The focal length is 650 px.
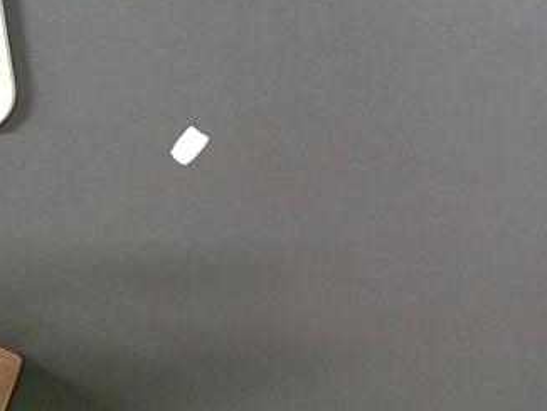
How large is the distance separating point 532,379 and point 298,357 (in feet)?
0.675

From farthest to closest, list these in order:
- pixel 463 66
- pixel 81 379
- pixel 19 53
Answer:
pixel 81 379 > pixel 19 53 > pixel 463 66

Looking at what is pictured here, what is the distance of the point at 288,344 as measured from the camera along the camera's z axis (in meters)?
0.550

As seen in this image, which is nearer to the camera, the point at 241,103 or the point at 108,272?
the point at 241,103

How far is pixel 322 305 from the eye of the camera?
0.540m

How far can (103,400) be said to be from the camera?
581 mm

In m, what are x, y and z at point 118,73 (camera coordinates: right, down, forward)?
(-0.114, -0.098, 0.525)

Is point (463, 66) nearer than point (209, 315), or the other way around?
point (463, 66)

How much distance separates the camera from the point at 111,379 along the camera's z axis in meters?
0.577

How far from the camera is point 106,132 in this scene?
53.6 centimetres

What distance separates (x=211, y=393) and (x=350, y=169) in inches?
9.10

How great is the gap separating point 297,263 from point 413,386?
0.149 m

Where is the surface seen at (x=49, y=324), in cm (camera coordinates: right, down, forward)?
(-18.8, 10.2, 57.3)

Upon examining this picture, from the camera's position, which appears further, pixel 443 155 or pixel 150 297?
pixel 150 297

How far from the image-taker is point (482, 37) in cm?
48.5

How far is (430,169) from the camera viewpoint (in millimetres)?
508

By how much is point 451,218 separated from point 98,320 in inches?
12.14

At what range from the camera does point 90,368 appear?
22.71 inches

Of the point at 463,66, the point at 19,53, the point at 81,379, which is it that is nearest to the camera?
the point at 463,66

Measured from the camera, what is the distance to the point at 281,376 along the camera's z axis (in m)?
0.557

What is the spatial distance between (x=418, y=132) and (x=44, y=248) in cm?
31.7

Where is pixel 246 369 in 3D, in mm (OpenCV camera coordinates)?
(-23, 142, 559)

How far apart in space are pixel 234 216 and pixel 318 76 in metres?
0.128
